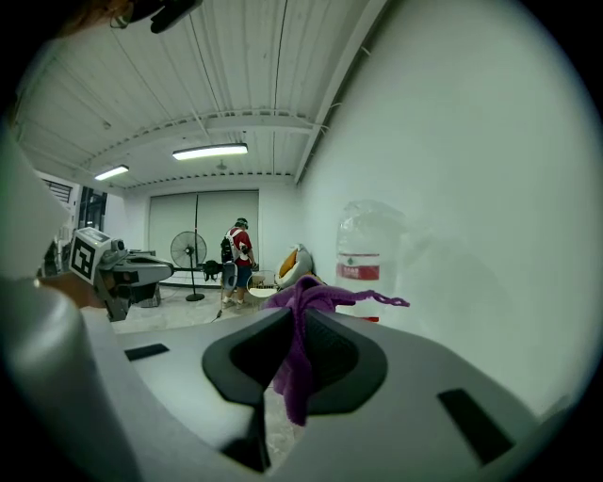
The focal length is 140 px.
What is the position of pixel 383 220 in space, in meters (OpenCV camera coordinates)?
(0.305, -0.070, 0.483)

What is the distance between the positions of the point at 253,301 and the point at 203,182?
3446 mm

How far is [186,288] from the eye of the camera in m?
3.02

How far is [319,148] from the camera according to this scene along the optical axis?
2.01 meters

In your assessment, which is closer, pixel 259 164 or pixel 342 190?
pixel 342 190

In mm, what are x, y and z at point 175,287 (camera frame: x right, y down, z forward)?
(-3437, 1313, 2968)

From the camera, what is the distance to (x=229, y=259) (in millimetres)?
2216

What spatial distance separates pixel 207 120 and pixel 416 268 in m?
2.76

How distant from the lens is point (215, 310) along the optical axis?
2.18 metres

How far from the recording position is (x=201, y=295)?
8.903ft

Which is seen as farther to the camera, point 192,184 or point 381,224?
point 192,184

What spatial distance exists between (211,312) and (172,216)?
3.16 metres

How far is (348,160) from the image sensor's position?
1.22 metres

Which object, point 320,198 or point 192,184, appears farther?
point 192,184

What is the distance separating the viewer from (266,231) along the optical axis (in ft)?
11.66

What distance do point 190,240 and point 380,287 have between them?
3.49 metres

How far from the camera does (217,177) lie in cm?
337.6
